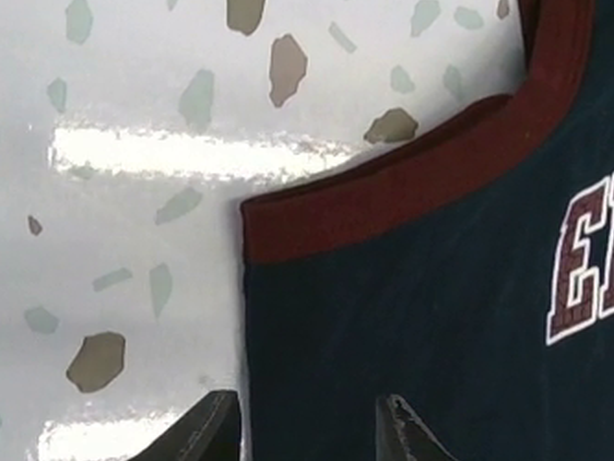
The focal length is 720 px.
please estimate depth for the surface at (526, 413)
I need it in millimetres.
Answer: Roughly 265mm.
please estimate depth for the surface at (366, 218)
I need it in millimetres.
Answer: Roughly 218mm.
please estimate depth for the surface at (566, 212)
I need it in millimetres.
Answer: Roughly 260mm.
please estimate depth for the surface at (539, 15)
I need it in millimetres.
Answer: Roughly 248mm.
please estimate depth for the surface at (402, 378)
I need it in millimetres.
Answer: Roughly 243mm.
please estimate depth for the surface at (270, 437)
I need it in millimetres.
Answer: Roughly 228mm.
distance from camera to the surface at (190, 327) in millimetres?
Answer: Roughly 215mm.
